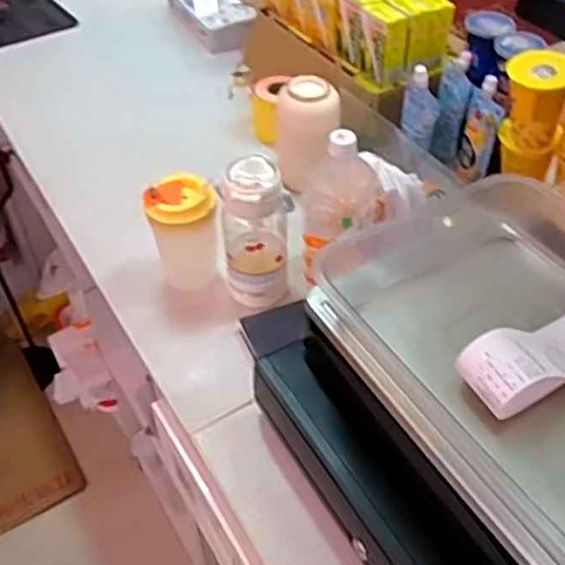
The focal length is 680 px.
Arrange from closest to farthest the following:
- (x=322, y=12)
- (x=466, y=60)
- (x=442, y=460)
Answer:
(x=442, y=460) < (x=466, y=60) < (x=322, y=12)

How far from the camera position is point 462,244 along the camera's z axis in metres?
0.69

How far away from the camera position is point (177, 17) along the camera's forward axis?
51.91 inches

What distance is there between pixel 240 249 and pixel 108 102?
0.51m

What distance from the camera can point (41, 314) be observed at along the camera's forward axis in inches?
62.67

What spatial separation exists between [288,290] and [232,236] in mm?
107

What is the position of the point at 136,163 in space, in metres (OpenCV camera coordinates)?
(-0.226, -0.186, 1.077)

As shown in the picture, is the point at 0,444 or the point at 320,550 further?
the point at 0,444

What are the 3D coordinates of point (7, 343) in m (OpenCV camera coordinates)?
(-0.637, 0.141, 1.646)

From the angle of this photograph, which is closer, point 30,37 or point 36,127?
point 36,127

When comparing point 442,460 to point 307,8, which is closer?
point 442,460

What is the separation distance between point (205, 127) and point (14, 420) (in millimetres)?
842

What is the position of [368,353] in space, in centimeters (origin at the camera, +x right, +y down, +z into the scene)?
(7.4, 6.0, 58.2)

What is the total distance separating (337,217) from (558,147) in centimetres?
32.6

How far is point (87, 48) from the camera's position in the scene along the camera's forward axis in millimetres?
1276

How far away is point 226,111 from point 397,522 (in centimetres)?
78.7

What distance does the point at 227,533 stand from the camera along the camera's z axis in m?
0.70

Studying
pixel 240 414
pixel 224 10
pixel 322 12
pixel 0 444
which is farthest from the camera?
pixel 0 444

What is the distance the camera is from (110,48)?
1.27 meters

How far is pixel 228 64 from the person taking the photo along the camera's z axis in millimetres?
1233

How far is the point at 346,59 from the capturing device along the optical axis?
3.441 ft

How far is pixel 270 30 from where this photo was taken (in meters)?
1.10

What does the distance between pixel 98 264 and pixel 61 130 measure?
314 millimetres
